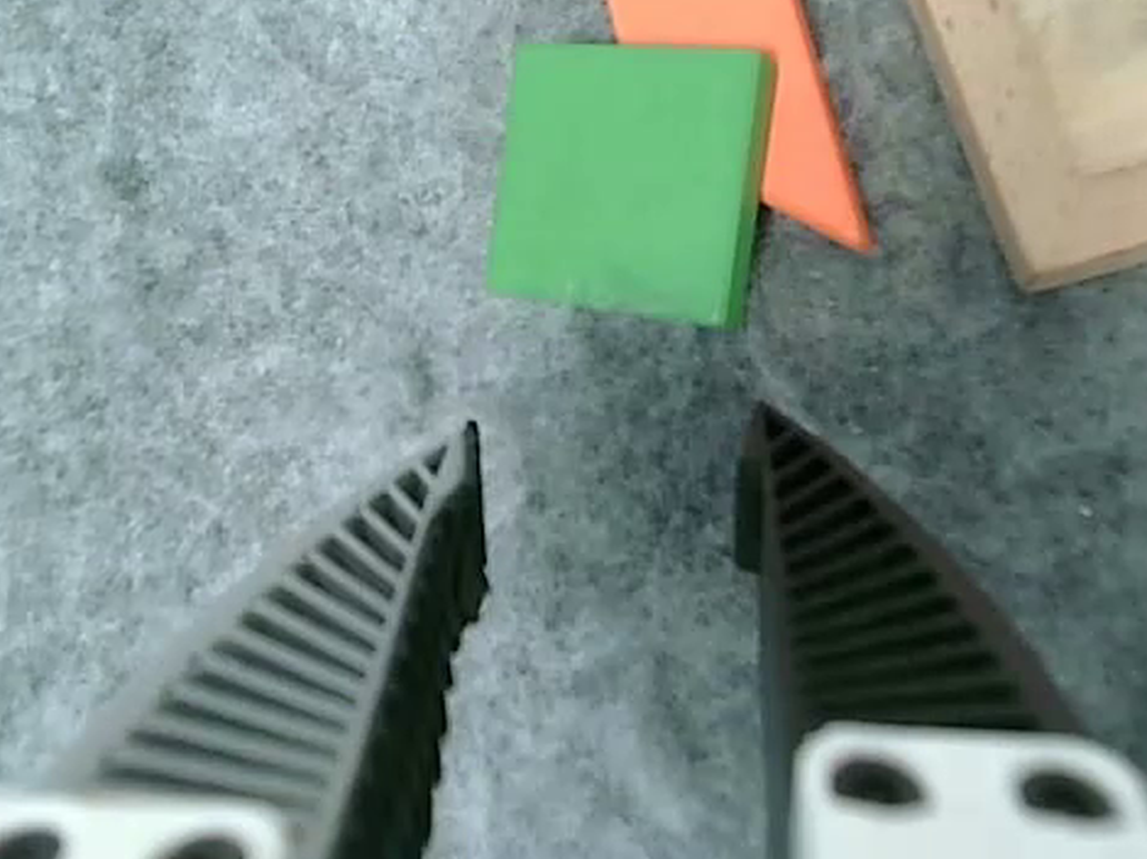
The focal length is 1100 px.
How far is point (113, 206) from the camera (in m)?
0.172
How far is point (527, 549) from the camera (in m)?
0.146
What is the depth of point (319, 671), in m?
0.086
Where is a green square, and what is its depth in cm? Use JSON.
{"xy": [629, 182], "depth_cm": 14.3}
